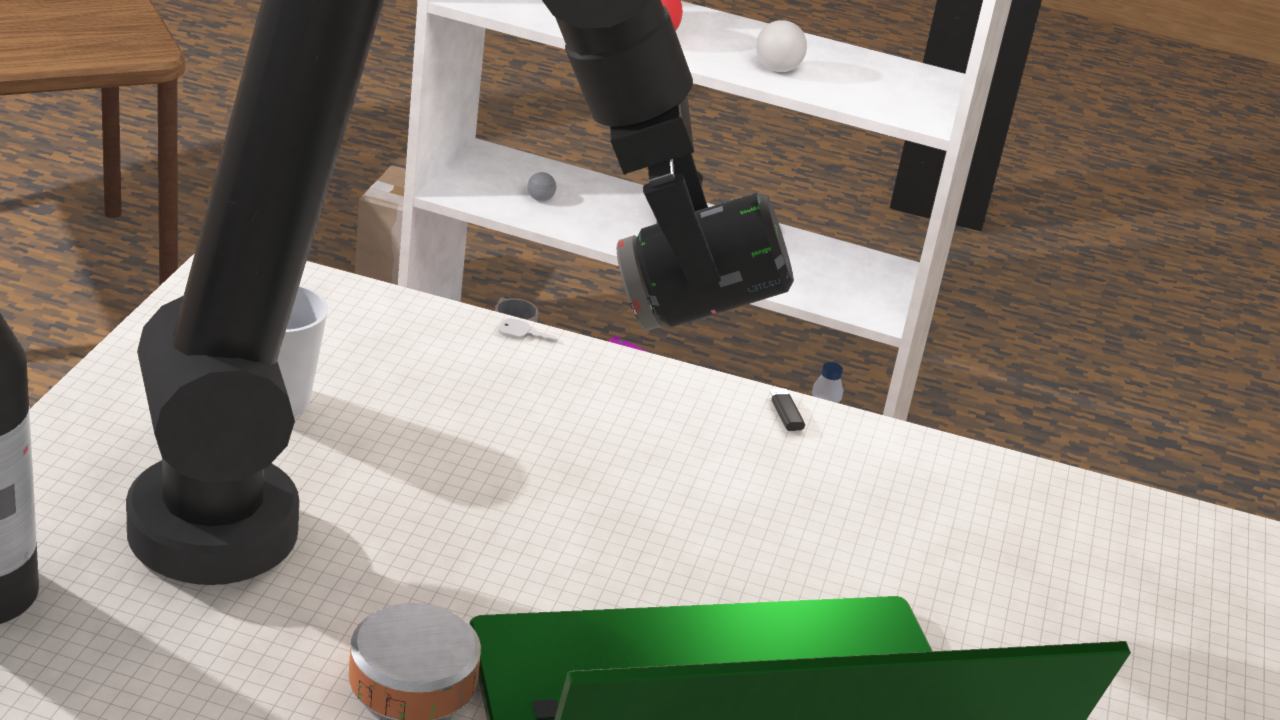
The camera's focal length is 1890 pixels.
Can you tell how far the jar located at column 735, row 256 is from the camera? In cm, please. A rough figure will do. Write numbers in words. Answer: one hundred thirty-two centimetres
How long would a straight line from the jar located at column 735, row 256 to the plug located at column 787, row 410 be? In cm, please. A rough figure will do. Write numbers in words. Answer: twenty-eight centimetres
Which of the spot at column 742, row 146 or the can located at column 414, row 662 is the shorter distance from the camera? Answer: the can located at column 414, row 662
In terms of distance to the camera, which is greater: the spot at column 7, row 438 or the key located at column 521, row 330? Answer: the key located at column 521, row 330
